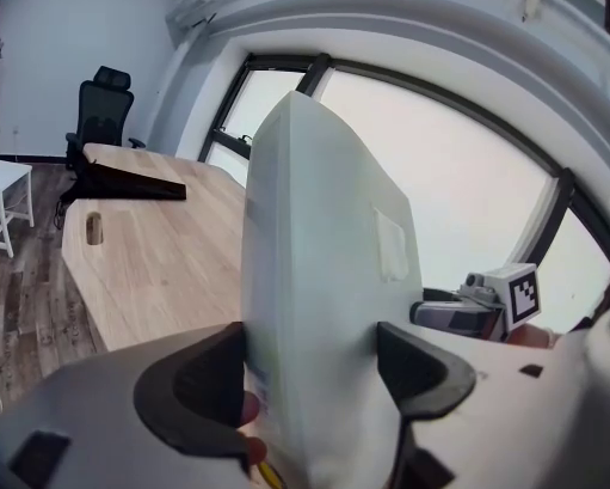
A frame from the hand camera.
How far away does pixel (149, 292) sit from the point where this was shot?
0.224m
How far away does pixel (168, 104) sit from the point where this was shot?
1.481m
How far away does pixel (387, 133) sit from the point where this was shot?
0.904m
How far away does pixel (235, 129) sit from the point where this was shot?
1.512m
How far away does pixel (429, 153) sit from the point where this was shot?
0.808m
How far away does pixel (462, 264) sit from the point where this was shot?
0.789m
